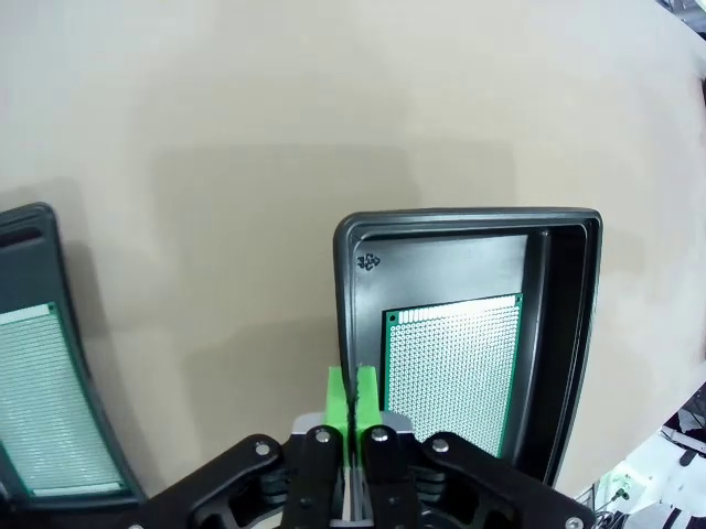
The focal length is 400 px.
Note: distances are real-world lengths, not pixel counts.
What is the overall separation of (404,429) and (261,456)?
43 mm

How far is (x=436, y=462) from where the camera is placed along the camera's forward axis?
0.095 metres

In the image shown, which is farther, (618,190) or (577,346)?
(618,190)

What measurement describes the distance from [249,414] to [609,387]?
34.9 centimetres

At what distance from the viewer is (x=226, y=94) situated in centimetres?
18.8

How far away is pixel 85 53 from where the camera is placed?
156 millimetres

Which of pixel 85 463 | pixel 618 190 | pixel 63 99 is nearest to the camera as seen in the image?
pixel 63 99

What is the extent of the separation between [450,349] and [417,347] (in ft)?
0.057

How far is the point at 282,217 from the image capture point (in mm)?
207

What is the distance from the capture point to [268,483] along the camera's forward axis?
9.5 centimetres

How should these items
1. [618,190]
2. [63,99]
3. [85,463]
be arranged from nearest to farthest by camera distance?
[63,99] → [85,463] → [618,190]

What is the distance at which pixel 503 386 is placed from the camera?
0.610 feet

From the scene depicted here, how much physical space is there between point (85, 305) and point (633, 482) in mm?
874

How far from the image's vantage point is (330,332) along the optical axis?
0.225 m

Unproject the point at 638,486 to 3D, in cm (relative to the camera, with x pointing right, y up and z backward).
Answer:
(55.5, -42.4, -54.1)

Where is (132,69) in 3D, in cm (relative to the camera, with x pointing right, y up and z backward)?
(-11.6, 10.5, -16.8)

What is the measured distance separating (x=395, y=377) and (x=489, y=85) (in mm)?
203

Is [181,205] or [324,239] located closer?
[181,205]

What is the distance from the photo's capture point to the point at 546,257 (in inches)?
6.86

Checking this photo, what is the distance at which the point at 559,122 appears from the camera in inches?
10.56

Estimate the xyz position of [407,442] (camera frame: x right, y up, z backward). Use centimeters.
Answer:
(1.6, -5.0, -10.7)

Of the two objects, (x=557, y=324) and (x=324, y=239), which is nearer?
(x=557, y=324)

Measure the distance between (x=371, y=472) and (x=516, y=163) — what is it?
23.5 cm
